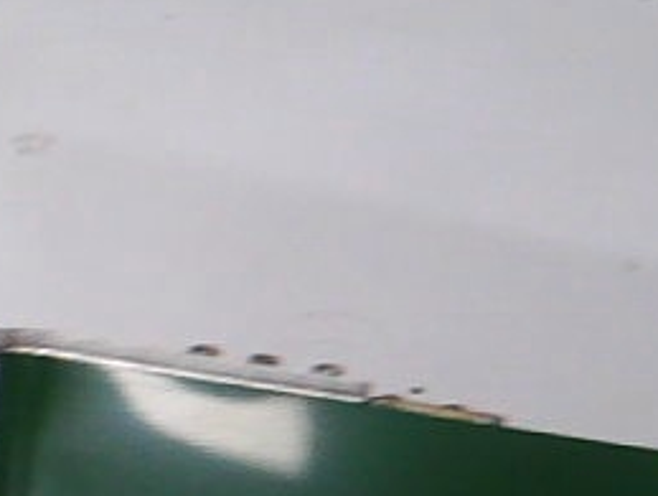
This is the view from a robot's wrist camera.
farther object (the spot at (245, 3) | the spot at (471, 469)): the spot at (245, 3)
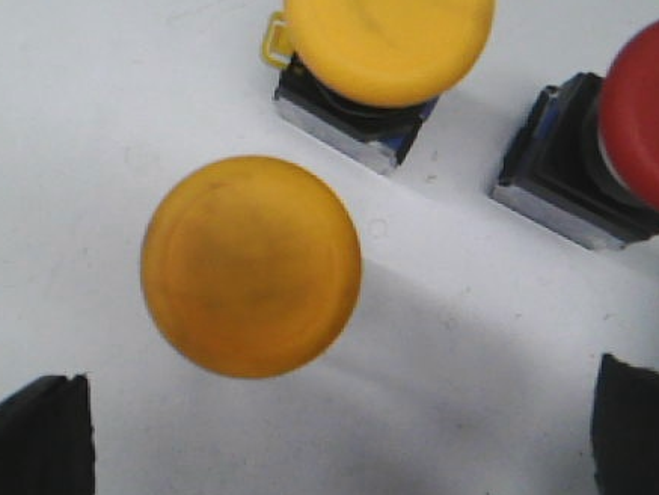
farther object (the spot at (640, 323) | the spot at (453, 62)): the spot at (640, 323)
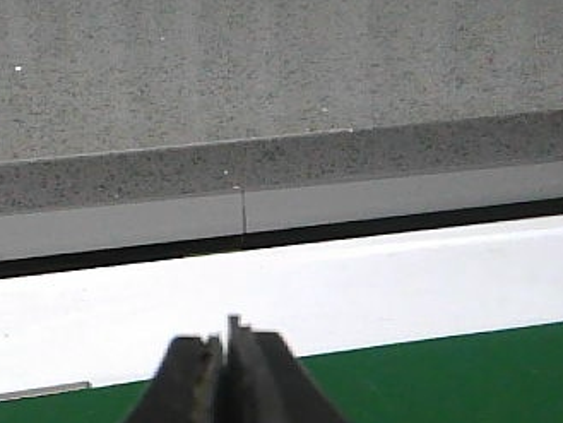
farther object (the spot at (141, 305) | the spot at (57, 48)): the spot at (57, 48)
